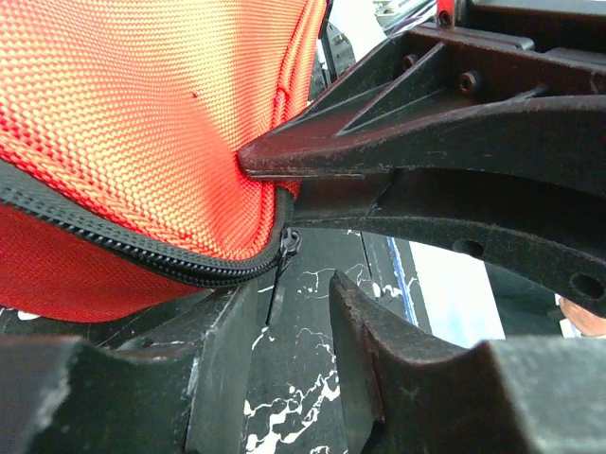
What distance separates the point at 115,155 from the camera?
0.079m

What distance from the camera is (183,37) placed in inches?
4.62

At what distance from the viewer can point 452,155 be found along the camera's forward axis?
0.102 m

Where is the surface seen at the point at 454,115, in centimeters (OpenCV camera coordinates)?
(4.1, -2.9, 9.5)

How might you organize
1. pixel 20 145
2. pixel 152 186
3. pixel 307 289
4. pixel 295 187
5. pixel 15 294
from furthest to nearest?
pixel 307 289, pixel 295 187, pixel 15 294, pixel 152 186, pixel 20 145

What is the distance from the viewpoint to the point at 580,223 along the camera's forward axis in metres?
0.102

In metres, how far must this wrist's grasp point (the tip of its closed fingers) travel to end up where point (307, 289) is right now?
0.130

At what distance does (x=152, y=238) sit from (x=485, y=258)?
102 millimetres

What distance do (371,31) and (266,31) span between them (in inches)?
20.62

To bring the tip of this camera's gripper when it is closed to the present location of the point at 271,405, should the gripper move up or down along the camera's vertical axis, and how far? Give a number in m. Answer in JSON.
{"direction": "down", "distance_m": 0.084}

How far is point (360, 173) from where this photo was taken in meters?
0.118

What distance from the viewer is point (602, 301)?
100mm

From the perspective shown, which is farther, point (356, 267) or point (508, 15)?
point (356, 267)

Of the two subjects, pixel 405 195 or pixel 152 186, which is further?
pixel 405 195

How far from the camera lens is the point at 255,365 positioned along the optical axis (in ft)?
0.708

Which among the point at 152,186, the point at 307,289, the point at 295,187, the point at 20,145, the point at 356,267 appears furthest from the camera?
the point at 356,267

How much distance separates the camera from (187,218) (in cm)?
9.1

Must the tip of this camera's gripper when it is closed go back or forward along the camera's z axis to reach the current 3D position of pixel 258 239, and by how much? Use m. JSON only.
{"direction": "back", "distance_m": 0.036}

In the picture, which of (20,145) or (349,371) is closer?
(20,145)

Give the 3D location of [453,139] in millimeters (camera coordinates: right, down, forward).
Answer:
(42, -24, 98)

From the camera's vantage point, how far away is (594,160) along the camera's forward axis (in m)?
0.082

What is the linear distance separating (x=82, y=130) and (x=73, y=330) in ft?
0.342

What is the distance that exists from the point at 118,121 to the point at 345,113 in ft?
0.258

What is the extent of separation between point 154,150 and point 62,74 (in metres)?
0.024

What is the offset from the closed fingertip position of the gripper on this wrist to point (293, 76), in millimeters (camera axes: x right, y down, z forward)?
(0, -92, 28)

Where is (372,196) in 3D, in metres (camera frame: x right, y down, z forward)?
(0.027, -0.012, 0.133)

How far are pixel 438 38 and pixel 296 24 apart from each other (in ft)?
0.307
